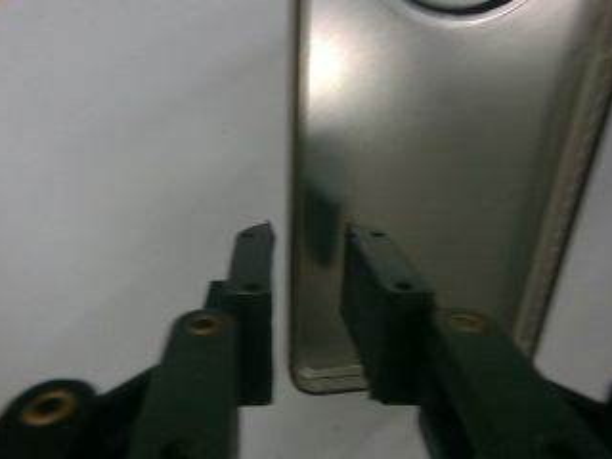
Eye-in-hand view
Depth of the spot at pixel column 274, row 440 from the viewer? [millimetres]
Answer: roughly 164 millimetres
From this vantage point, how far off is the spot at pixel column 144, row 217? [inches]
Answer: roughly 8.2 inches
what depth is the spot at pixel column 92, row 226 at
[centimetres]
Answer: roughly 20.3 centimetres
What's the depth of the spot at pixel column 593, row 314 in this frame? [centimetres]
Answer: roughly 20.0 centimetres
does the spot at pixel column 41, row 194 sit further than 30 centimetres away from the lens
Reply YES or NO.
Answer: NO
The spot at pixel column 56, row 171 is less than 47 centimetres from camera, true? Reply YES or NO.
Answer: YES
